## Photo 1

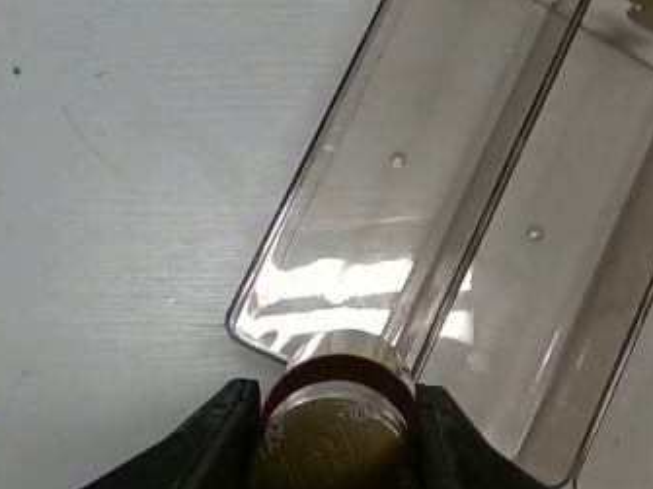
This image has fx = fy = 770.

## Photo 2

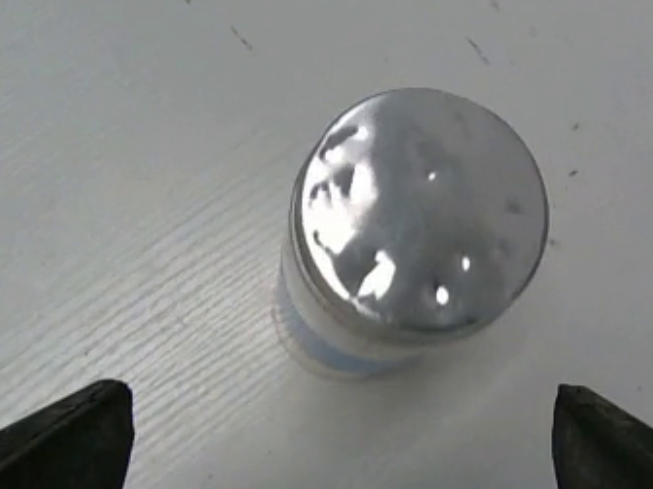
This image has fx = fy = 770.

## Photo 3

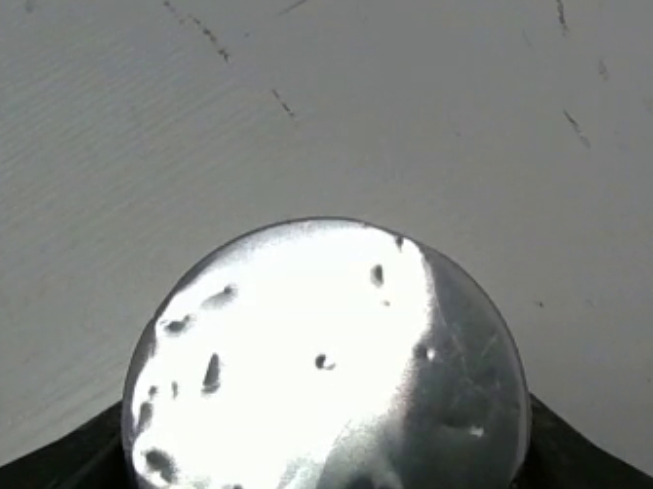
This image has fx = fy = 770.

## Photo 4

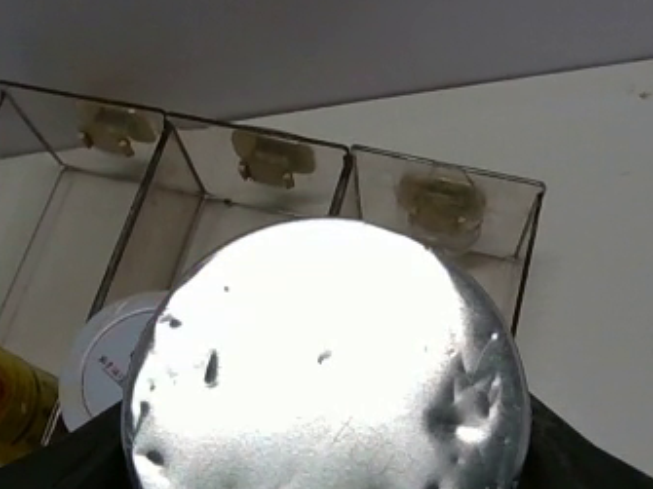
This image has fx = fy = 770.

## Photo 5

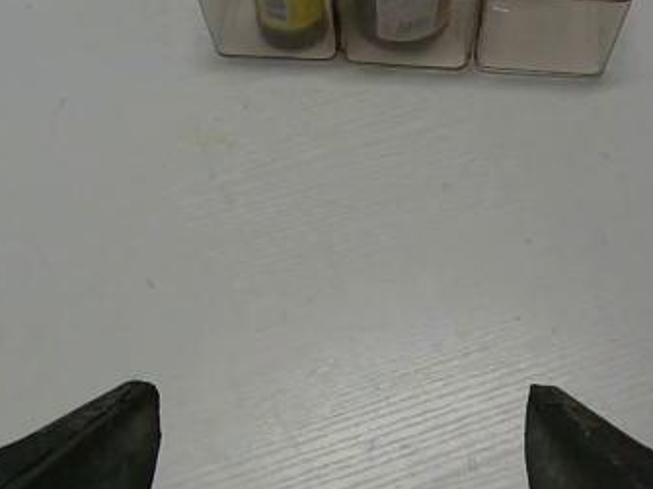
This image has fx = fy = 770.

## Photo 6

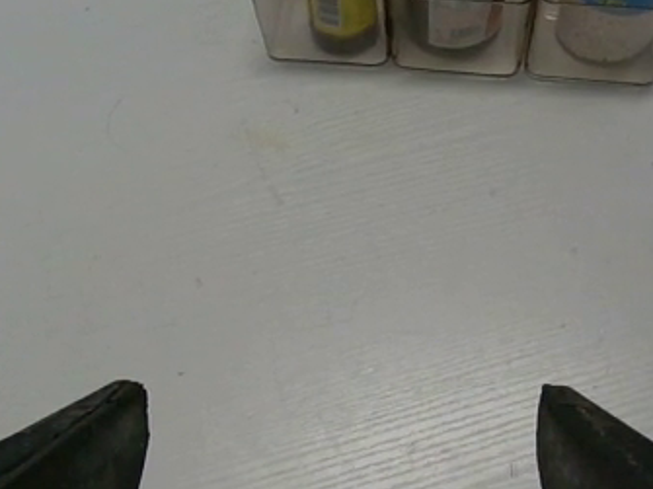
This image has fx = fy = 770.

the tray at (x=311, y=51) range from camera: 47.5 cm
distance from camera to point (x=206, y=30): 50.2 cm
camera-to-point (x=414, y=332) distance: 38.9 cm
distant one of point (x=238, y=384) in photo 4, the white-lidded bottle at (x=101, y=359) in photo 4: The white-lidded bottle at (x=101, y=359) in photo 4
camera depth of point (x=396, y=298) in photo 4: 10.6 cm
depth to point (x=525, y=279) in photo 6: 39.5 cm
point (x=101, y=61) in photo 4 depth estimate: 36.1 cm
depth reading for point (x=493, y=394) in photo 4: 10.0 cm
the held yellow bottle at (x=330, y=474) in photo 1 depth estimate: 11.8 cm
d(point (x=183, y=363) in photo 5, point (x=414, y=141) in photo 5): 17.7 cm
